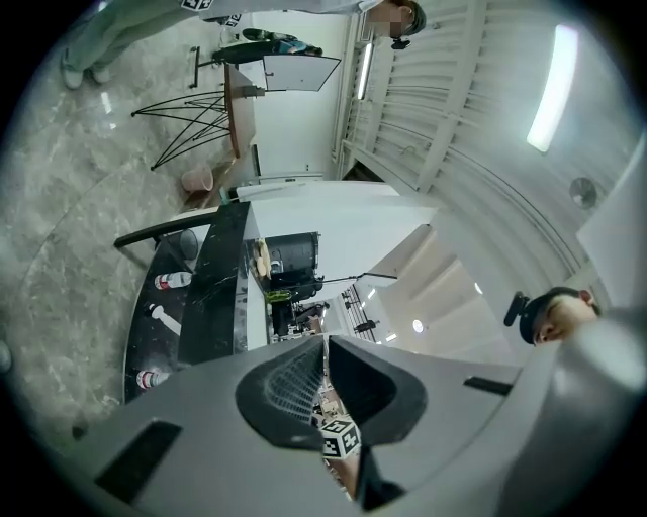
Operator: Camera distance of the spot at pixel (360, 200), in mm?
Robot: Estimated at 1332 mm.
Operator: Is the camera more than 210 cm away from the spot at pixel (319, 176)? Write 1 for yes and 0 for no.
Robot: 1
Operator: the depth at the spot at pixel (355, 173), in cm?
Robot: I'd estimate 327.0 cm.
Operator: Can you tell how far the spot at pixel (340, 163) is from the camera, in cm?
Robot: Looks like 398.1 cm.
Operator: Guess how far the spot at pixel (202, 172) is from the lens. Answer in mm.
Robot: About 1178 mm.
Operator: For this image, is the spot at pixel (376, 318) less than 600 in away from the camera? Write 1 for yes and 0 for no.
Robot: 1
